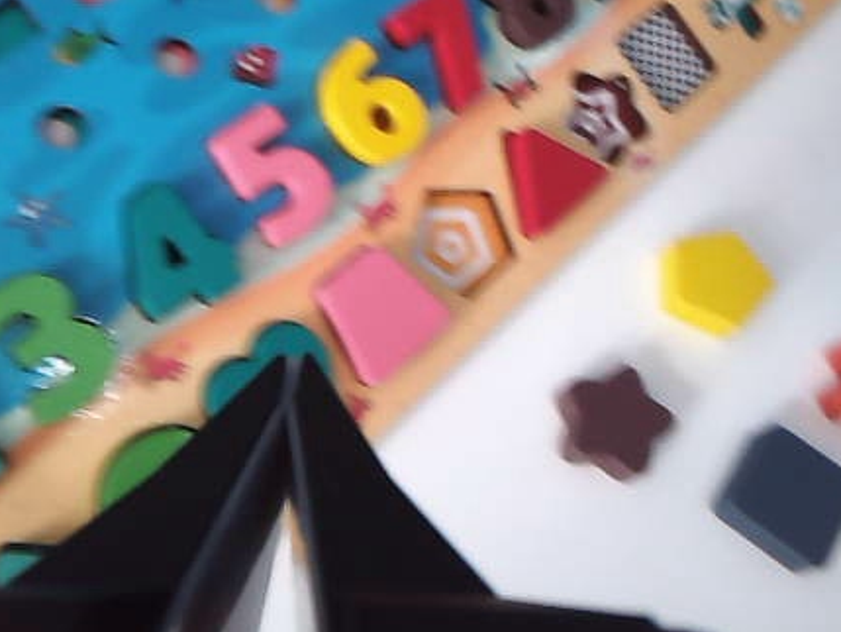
Measured across, the star block at (616,421) comes to 3.2 cm.
The real-world distance between the star block at (616,421) and the cube at (789,497) is approximately 5.3 cm.
The camera is separated from the cube at (789,497) by 25.9 cm.
From where the picture was taken, the star block at (616,421) is about 26.3 cm away.
